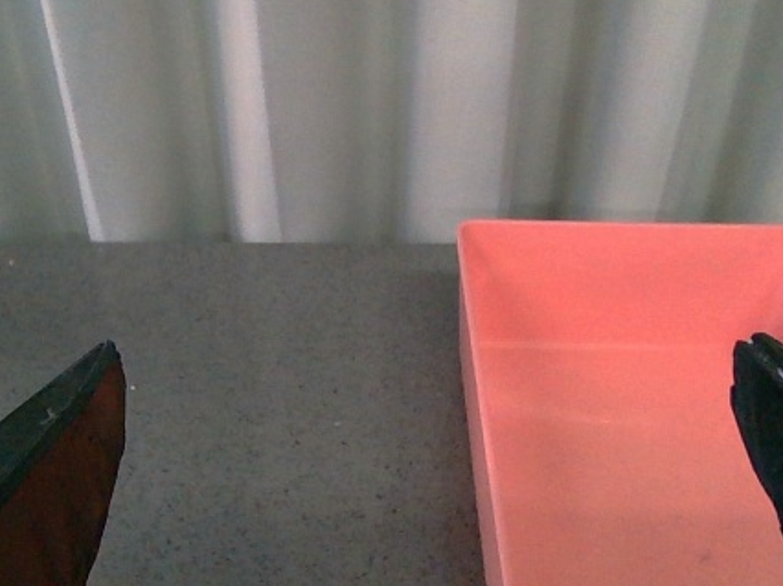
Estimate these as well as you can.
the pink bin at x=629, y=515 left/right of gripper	right
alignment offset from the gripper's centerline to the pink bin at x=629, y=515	right 15.0 cm and down 29.8 cm
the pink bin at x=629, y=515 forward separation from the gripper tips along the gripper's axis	19.3 cm
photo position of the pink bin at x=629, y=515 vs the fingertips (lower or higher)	lower
